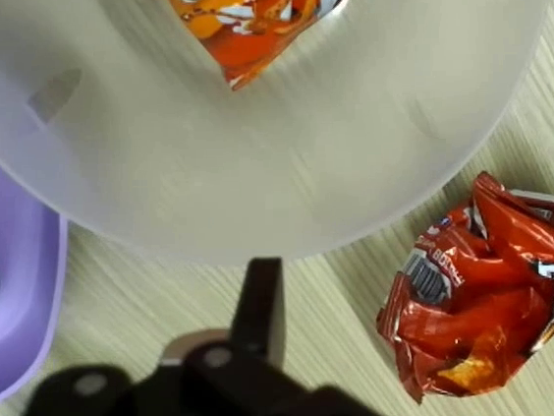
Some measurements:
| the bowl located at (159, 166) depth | 0.292 m |
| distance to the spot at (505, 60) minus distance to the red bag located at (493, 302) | -0.073 m |
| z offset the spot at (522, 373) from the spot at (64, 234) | 0.089 m |
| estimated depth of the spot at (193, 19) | 0.271 m |
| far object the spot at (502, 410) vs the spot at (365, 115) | the spot at (502, 410) |
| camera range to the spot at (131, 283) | 0.367 m |
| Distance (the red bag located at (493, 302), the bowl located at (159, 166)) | 0.164 m |
